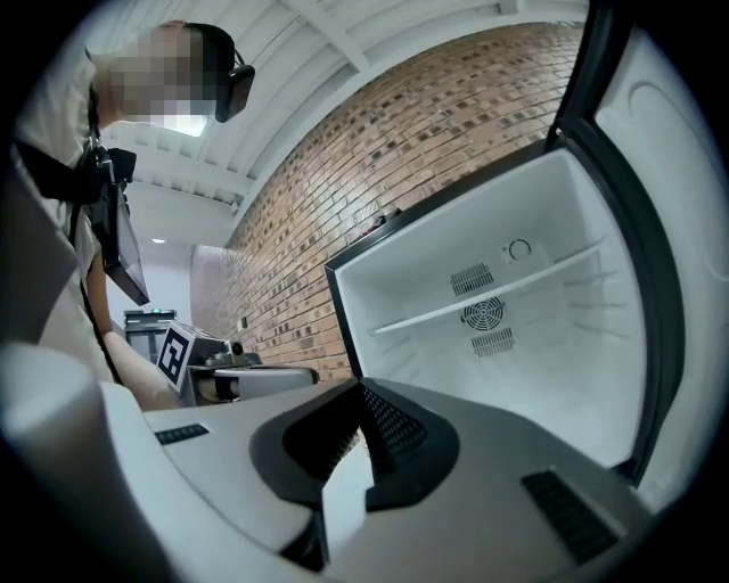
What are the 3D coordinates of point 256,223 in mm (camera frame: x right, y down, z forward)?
(-840, -554, 1224)

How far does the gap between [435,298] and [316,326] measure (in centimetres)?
58.9

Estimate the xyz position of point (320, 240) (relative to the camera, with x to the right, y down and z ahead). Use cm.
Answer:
(-18.8, -24.3, 78.8)

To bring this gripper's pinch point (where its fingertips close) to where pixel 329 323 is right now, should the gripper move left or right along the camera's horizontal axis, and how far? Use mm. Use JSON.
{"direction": "left", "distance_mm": 127}

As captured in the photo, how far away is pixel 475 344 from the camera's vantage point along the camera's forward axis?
31.4 cm

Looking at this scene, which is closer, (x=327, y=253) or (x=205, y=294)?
(x=327, y=253)

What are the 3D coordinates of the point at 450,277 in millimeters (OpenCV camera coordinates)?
(198, -32, 351)

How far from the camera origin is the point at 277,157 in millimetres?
1120

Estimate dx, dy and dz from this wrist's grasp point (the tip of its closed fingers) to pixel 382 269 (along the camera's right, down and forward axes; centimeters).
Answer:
(4.5, -9.2, 19.0)

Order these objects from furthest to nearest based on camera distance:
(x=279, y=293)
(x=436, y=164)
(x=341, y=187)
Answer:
(x=279, y=293), (x=341, y=187), (x=436, y=164)

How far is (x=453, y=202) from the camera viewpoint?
171 mm

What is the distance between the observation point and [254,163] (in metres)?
1.348

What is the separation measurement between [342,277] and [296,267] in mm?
691

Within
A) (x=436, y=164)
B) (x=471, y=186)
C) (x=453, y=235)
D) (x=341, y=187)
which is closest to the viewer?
(x=471, y=186)

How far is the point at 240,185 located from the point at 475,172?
2.077 meters

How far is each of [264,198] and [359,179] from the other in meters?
0.949

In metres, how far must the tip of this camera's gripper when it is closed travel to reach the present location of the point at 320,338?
0.711

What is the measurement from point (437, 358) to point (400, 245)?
278 millimetres

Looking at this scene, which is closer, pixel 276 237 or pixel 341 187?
pixel 341 187

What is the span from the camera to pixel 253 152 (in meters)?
1.226

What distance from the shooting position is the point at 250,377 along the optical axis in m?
0.132

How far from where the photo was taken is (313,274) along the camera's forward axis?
80.6cm

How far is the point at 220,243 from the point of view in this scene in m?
1.688

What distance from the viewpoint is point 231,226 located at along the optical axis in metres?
1.613

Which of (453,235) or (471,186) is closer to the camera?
(471,186)

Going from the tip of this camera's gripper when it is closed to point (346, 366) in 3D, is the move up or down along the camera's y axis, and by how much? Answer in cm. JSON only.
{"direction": "down", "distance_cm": 26.2}

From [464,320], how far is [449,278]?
9.6 centimetres
